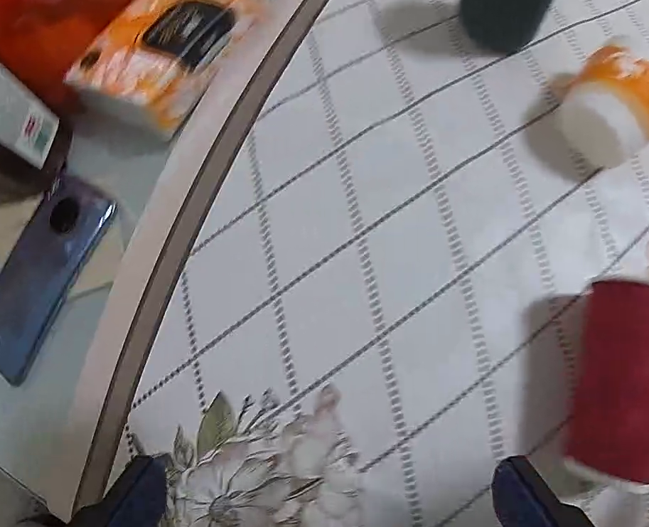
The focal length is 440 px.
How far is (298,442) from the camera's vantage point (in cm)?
23.5

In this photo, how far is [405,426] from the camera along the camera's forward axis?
234 millimetres

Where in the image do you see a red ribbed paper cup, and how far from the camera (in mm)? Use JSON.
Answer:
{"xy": [635, 382], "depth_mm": 165}

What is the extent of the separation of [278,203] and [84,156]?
169mm

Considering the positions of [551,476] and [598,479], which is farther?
[551,476]

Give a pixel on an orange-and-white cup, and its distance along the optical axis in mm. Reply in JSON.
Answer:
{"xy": [611, 99], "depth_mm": 218}

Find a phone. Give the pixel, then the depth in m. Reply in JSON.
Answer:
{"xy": [45, 285], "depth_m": 0.267}

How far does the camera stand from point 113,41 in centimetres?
26.6

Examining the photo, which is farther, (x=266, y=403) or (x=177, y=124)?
(x=177, y=124)

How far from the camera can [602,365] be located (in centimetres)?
18.2

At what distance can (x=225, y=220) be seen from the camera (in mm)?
275

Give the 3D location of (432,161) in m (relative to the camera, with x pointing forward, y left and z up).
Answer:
(0.277, -0.070, 0.068)

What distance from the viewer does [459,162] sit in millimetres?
276

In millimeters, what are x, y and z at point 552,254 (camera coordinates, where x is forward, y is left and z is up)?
(255, -146, 10)

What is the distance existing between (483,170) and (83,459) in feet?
1.081

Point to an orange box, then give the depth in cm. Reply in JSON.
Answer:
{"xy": [176, 45], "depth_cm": 25.8}

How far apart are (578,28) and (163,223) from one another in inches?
15.30

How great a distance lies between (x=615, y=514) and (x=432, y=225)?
23.0 cm

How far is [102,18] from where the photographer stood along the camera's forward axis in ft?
0.930

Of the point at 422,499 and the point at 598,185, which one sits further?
the point at 598,185

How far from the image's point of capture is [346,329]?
0.251m
